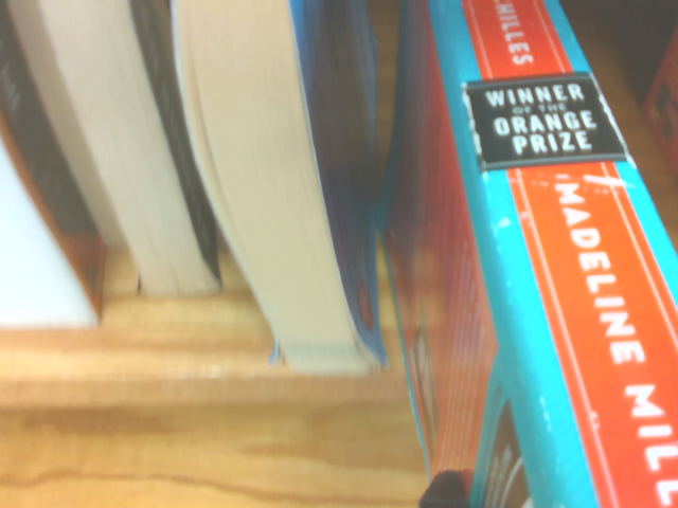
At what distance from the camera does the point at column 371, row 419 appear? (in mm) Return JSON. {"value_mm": 536}
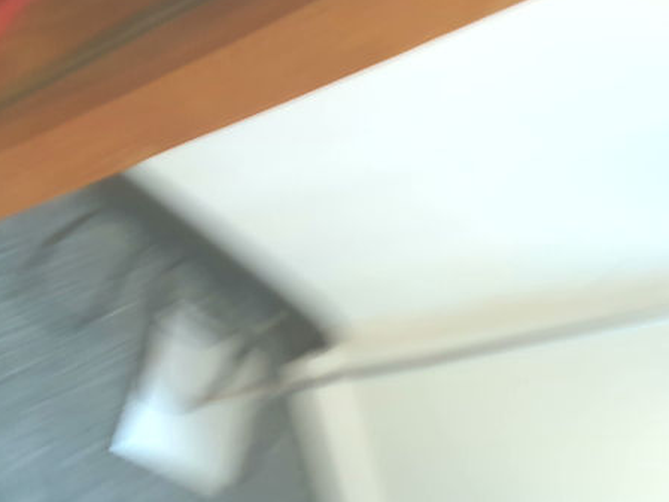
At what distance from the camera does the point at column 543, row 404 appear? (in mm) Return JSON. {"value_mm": 1141}
